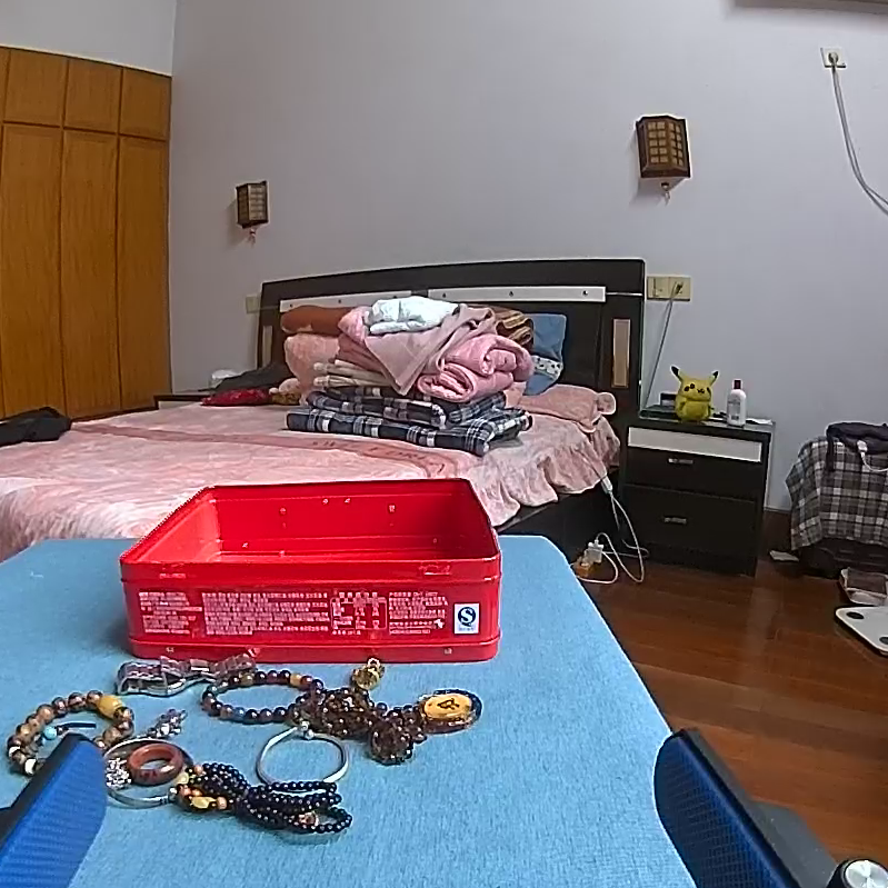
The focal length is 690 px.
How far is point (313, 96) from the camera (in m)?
2.92
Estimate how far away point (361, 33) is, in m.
2.67
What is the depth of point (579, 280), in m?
2.42
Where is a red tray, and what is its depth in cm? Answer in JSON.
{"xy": [315, 569], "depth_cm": 40.8}
